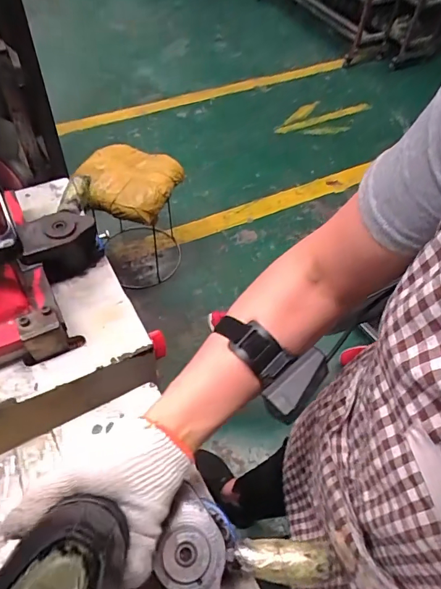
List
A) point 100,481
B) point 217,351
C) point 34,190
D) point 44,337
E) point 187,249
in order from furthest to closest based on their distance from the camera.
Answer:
point 187,249 > point 34,190 > point 44,337 > point 217,351 > point 100,481

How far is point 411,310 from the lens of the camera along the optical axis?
291 mm

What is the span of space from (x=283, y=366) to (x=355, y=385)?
0.117 metres

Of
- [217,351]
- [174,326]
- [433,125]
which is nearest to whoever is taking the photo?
[433,125]

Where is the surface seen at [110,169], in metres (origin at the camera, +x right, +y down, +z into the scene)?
(-0.402, -0.456, 1.570)

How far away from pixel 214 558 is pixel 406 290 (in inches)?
11.26

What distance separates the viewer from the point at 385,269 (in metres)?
0.405

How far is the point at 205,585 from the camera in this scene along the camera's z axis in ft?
1.218

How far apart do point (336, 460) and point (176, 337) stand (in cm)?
116.9

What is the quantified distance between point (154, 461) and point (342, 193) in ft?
7.287

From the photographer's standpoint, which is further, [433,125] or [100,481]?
[100,481]

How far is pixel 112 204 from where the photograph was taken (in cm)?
147.0

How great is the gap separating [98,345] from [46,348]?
6.7cm

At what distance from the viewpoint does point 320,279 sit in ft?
1.341

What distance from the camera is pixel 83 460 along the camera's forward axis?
19.88 inches

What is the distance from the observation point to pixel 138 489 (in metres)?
0.346

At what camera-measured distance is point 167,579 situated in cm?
37.8

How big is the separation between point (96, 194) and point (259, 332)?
48.43 inches

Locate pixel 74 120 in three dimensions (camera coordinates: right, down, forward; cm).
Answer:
(-86.4, -102.6, 255.2)

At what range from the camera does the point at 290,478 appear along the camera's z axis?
70.4cm

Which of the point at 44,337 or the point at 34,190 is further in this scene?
the point at 34,190

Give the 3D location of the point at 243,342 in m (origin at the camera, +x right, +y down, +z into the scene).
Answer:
(0.021, 0.044, 0.395)

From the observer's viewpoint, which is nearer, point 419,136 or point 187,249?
point 419,136
